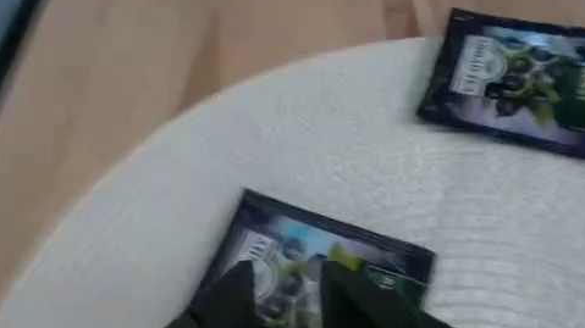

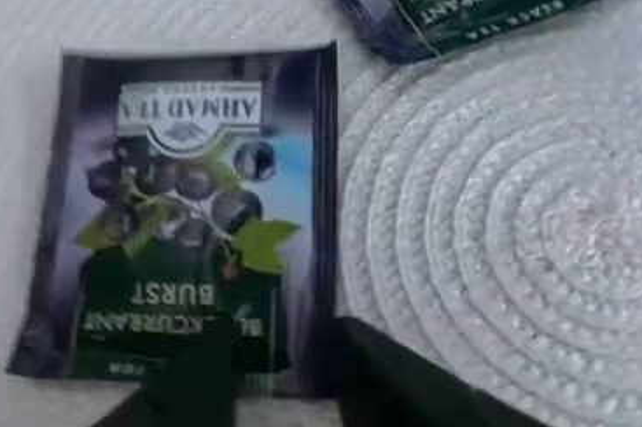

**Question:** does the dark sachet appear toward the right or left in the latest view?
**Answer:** left

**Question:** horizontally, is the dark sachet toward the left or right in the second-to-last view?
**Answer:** right

